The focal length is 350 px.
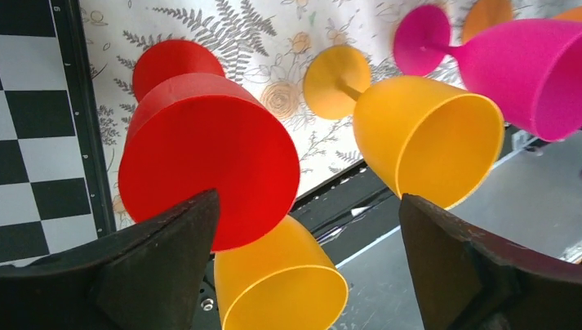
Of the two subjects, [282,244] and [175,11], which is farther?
[175,11]

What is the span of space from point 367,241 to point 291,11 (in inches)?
12.23

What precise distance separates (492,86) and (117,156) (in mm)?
311

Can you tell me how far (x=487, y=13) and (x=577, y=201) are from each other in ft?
1.64

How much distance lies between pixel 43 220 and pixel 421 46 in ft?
1.26

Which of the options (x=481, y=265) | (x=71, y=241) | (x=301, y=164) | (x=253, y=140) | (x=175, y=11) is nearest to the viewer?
(x=481, y=265)

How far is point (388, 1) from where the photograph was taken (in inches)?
12.95

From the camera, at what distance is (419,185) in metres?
0.25

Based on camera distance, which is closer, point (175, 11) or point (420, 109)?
point (420, 109)

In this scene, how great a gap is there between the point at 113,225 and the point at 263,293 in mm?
157

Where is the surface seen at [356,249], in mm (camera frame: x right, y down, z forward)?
(89, 115, 474)

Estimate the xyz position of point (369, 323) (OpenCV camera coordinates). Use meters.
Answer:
(0.130, 0.262, 0.575)

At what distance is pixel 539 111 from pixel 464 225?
21.8 cm

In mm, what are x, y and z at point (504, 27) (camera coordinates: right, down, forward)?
(164, -106, 256)

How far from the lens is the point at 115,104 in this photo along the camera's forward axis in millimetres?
291

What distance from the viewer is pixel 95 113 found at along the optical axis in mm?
271

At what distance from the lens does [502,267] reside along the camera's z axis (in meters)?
0.07

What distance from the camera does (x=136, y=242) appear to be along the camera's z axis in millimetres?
93

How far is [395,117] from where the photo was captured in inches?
8.21

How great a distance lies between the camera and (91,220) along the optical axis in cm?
30.9

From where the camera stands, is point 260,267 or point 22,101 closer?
point 260,267

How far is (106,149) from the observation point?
0.30 m

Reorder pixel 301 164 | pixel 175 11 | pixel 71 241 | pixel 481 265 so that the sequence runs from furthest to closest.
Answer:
pixel 301 164
pixel 71 241
pixel 175 11
pixel 481 265
